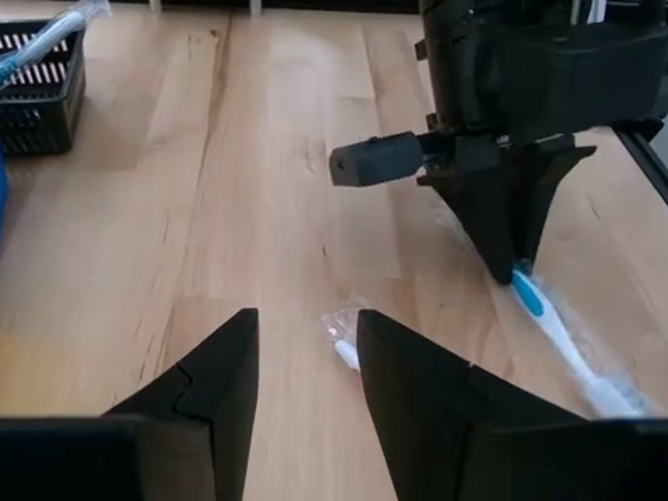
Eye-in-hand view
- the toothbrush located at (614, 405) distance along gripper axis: 0.09 m
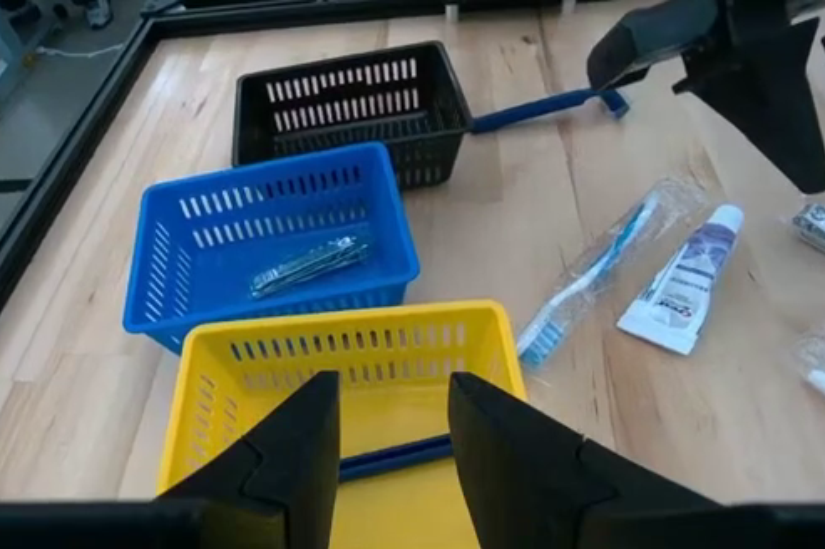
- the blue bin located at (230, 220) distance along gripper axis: 0.26 m
